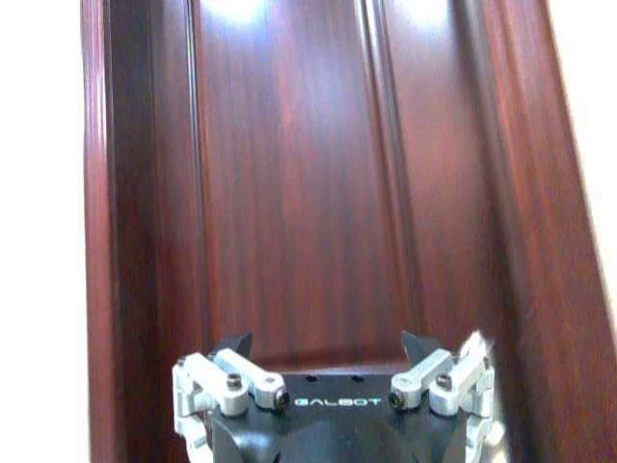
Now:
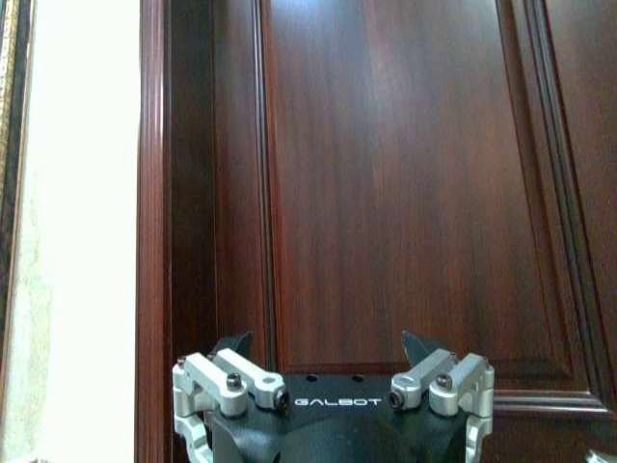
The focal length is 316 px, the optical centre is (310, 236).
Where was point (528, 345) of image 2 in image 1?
[381, 334]
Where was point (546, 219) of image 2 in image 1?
[392, 245]
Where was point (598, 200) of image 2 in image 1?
[421, 233]
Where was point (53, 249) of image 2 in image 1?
out of view
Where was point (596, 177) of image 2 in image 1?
[420, 217]
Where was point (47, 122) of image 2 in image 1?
out of view
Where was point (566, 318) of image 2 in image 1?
[402, 314]
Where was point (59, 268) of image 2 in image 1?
out of view
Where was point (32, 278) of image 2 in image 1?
out of view
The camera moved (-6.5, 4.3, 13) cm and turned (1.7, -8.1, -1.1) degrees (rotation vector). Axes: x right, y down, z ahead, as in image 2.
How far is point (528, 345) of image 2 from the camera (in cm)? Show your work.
Same point in image 1: (381, 334)
Lens distortion: small, but non-square pixels can throw off triangulation
Depth ≈ 35.2 cm
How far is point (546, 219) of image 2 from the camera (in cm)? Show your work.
Same point in image 1: (392, 245)
Lens distortion: small
Without the rotation = (392, 245) rotated by (-1.7, 8.1, 1.1) degrees = (442, 257)
Parallax in x = 442 - 546 = -104 px
Pixels from centre = 442 - 310 = 132 px
Depth = (focal length × move right - pixels from centre × move ahead) / parallax = (316 × (-6.5) - 132 × 13) / (-104) = (-2054 - 1716) / (-104) = -3770 / (-104) = 36.2 cm
